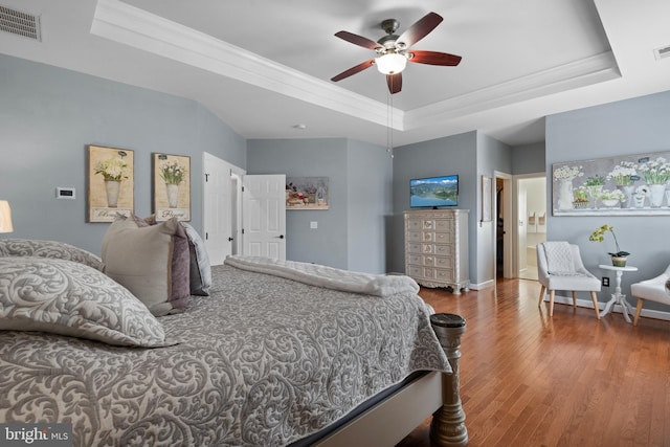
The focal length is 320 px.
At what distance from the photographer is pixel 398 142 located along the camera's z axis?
234 inches

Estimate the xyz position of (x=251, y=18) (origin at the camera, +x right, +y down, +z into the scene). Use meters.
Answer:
(-0.70, -1.72, 2.68)

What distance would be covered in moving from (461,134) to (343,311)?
4.96 meters

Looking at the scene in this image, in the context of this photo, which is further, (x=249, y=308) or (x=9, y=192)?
(x=9, y=192)

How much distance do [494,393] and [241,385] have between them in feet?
6.37

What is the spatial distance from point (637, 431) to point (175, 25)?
4.26 m

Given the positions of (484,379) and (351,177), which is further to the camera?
(351,177)

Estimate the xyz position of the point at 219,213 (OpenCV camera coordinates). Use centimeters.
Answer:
(-162, -15, 449)

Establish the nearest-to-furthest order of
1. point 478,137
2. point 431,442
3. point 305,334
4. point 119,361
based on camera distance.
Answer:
point 119,361 < point 305,334 < point 431,442 < point 478,137

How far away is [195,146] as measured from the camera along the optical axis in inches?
148

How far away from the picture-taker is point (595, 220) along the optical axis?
4094 millimetres

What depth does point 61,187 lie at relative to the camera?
291 cm

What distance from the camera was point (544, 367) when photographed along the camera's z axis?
2.47 m

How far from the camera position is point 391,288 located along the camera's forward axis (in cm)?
152

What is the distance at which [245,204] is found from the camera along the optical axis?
5.28 meters

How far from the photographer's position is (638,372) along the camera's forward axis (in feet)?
7.82

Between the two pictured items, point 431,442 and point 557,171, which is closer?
point 431,442

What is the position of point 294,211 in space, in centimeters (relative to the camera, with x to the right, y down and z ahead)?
(-70, -20, 557)

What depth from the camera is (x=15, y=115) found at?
8.84 feet

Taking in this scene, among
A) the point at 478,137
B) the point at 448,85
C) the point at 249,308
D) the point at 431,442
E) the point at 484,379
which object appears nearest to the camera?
the point at 249,308

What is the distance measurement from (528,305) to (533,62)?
9.85ft

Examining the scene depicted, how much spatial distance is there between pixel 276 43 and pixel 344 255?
3436mm

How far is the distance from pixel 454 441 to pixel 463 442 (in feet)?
0.16
